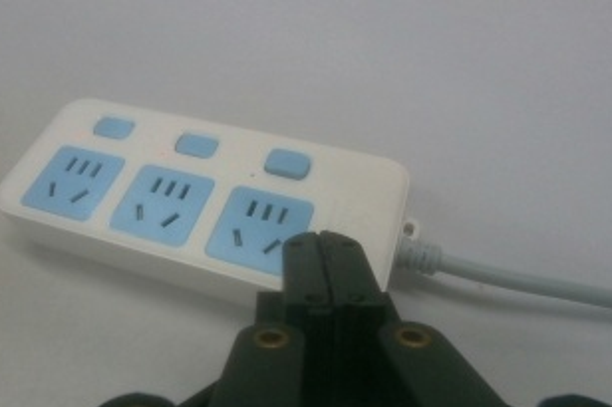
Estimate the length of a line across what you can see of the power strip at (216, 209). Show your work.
Real span ≈ 16.4 cm
Edges: (14, 167), (393, 247)
Span in pixels = √((393 - 14)² + (247 - 167)²) = 387 px
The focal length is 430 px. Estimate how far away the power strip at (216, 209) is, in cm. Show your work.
Depth = focal length × real span / span in pixels = 430 × 16.4 / 387 = 18.2 cm
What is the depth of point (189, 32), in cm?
27.7
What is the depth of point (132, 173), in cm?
18.2
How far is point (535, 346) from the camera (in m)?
0.167
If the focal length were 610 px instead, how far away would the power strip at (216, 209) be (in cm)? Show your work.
Depth = focal length × real span / span in pixels = 610 × 16.4 / 387 = 25.9 cm
